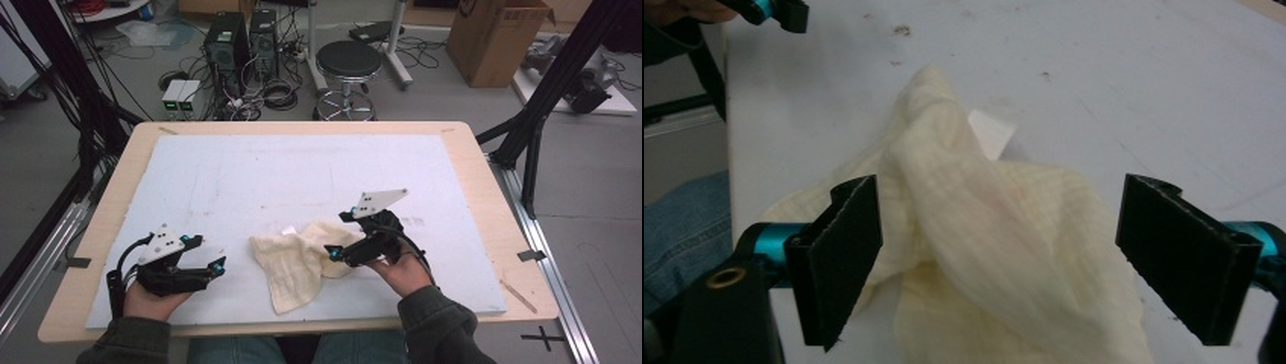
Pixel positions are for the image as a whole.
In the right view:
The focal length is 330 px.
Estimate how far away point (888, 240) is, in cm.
14.8
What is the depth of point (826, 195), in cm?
21.7
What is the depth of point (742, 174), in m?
0.234
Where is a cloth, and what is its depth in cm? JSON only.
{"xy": [985, 228], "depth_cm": 13.1}
